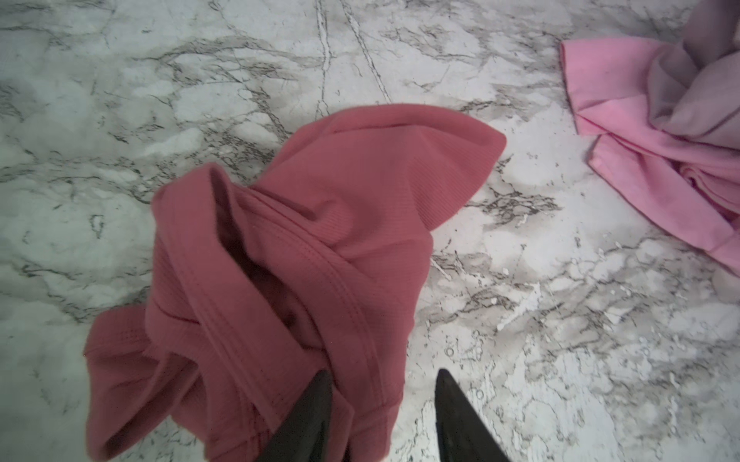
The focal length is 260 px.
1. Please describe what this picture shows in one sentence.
The picture shows a crumpled dusty rose-red cloth on a marble-patterned surface, with pink and mauve fabric at the upper right and two dark gripper fingers at the bottom edge.
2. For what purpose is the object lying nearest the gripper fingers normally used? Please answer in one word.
Wiping
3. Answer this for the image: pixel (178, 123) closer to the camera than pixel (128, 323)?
no
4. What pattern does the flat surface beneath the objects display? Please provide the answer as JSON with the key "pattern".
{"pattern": "marble veining"}
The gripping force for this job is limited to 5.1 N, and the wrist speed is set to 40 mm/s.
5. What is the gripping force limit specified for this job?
The gripping force limit is 5.1 N.
